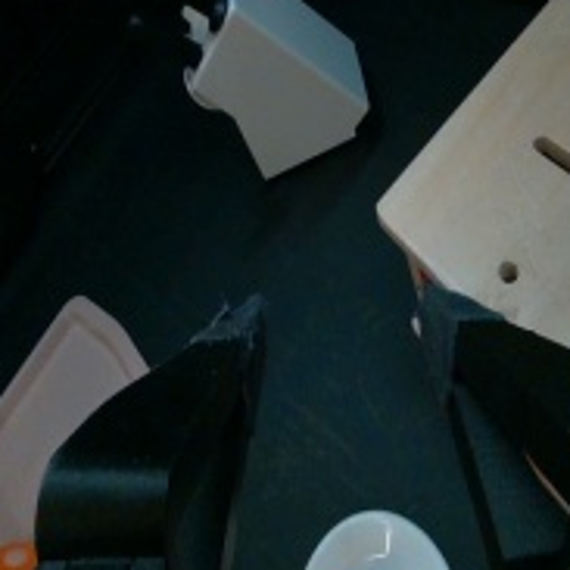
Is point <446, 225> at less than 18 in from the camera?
yep
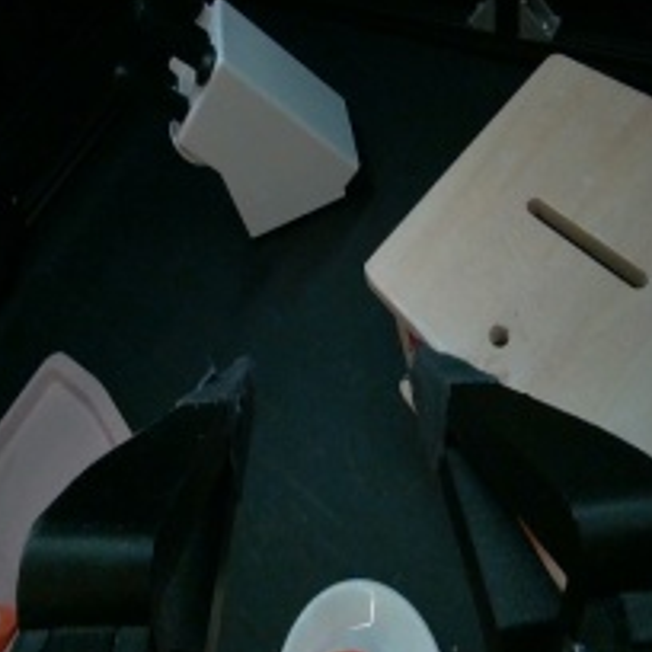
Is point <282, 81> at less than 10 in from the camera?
nope
